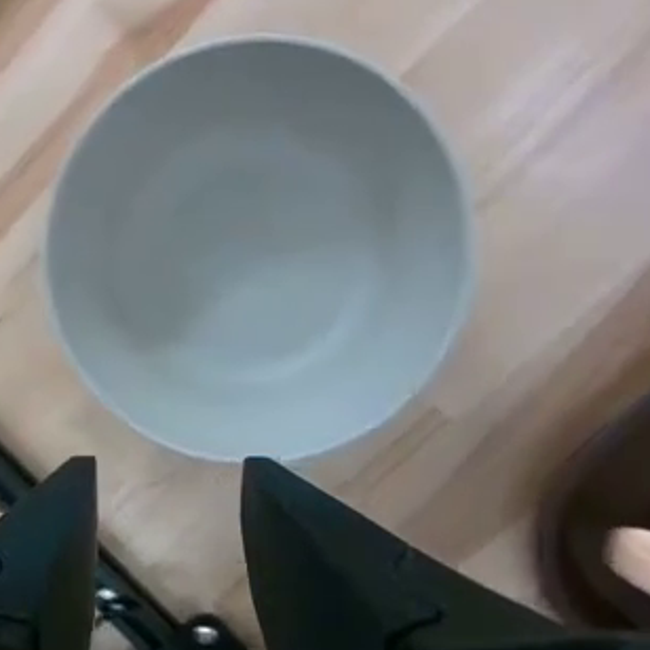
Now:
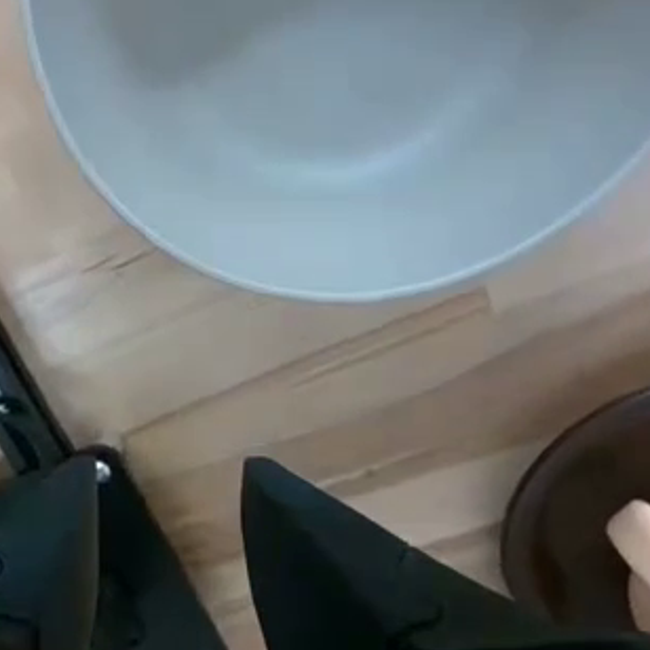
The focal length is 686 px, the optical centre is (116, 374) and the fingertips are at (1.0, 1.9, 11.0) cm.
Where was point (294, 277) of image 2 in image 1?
[284, 447]
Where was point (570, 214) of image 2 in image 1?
[449, 335]
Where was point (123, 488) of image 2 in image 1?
[229, 645]
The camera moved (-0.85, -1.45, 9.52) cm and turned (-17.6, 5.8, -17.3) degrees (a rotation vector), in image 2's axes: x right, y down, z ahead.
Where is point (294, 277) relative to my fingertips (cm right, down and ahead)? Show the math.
In image 1: (284, 447)
Lens distortion: small
With the camera's turn undone = (284, 447) rotated by (17.6, -5.8, 17.3) degrees = (216, 274)
Shift in x = 216 - 294 = -78 px
Pixels from centre = 216 - 116 = 100 px
Depth = (focal length * move right - pixels from centre * move ahead) / shift = (686 * (-0.85) - 100 * 9.52) / (-78) = (-583.1 - 952) / (-78) = -1535.1 / (-78) = 19.7 cm
Right of the camera = (x - centre x) * depth / focal length = (294 - 116) * 19.7 / 686 = 5.1 cm
Down from the camera = (y - centre y) * depth / focal length = (277 - 374) * 19.7 / 686 = -2.8 cm
Offset = (right, down, depth) - fingertips = (5.1, -2.8, 19.7) - (1.0, 1.9, 11.0) = (4.1, -4.7, 8.7) cm
Between the fingers? no
